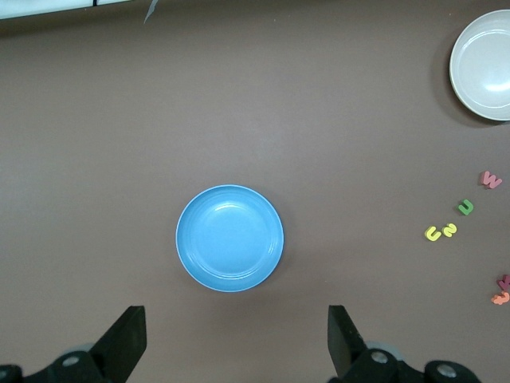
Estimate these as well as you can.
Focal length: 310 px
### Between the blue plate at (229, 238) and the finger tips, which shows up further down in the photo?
the finger tips

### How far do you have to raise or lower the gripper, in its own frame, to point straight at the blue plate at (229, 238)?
down by 0.055 m

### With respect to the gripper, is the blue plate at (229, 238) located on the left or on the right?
left

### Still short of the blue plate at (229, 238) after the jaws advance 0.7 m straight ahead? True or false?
false

